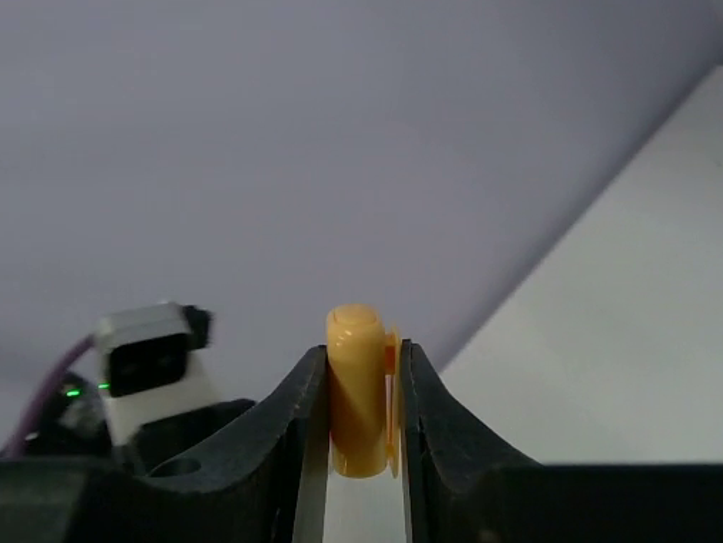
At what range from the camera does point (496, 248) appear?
2.343ft

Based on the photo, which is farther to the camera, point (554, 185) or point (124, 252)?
point (554, 185)

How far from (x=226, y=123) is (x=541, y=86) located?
364 mm

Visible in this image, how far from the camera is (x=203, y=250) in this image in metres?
0.661

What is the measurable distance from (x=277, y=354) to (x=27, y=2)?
449mm

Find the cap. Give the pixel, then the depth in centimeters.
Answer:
(355, 391), 10.8 centimeters

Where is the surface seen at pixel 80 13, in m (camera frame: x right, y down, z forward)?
(-0.273, -0.251, 0.562)

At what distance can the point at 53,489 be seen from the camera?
0.112 feet

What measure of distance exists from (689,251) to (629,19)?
1.014 feet

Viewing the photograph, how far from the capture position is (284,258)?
678mm

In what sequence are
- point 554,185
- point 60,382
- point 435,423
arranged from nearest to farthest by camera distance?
point 435,423 → point 60,382 → point 554,185

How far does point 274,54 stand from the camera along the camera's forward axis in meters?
0.607

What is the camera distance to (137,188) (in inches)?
24.55

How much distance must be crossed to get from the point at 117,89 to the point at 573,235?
1.753 ft

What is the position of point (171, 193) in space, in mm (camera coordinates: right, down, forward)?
(-209, -86, 633)

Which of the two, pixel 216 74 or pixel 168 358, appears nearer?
pixel 168 358

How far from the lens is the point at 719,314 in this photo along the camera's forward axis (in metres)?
0.443

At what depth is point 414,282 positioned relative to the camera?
2.335ft
